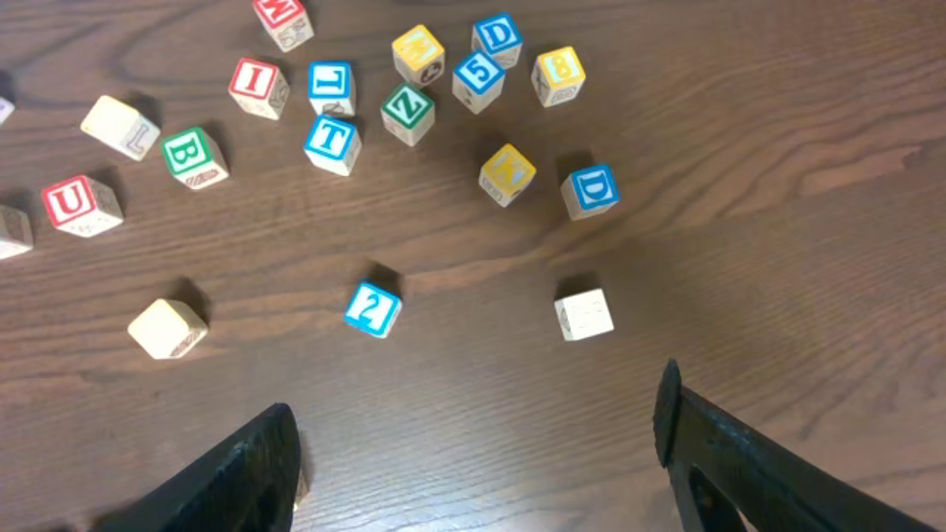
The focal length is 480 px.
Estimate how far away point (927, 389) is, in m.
0.372
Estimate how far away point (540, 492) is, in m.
0.342
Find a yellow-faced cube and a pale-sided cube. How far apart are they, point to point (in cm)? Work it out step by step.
Yellow-faced cube: at (507, 172), depth ≈ 35.1 cm
Pale-sided cube: at (116, 124), depth ≈ 33.9 cm
Difference in the image plane ≈ 28.2 cm
Depth difference = 35.1 - 33.9 = 1.2 cm
Distance = √(difference in the image plane² + depth difference²) = √(28.2² + 1.2²) = 28.2 cm
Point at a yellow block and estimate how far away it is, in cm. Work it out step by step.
Position in the image: (419, 49)
Edge pixels: (402, 59), (432, 37)
Span in pixels = √((432 - 402)² + (59 - 37)²) = 37 px
Physical span ≈ 2.9 cm
Distance from the camera = focal length × physical span / span in pixels = 480 × 2.9 / 37 = 37.6 cm
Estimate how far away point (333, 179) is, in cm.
37.4
